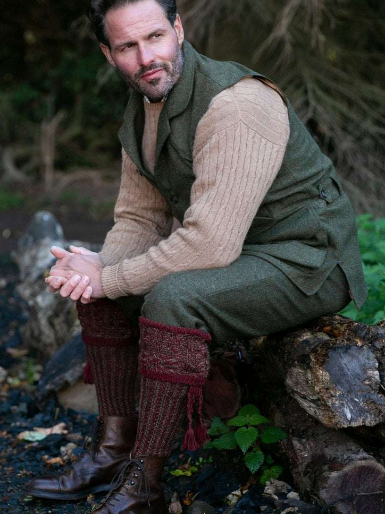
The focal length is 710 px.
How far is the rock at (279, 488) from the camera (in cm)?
248.6
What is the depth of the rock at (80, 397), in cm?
361.7
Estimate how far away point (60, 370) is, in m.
3.619
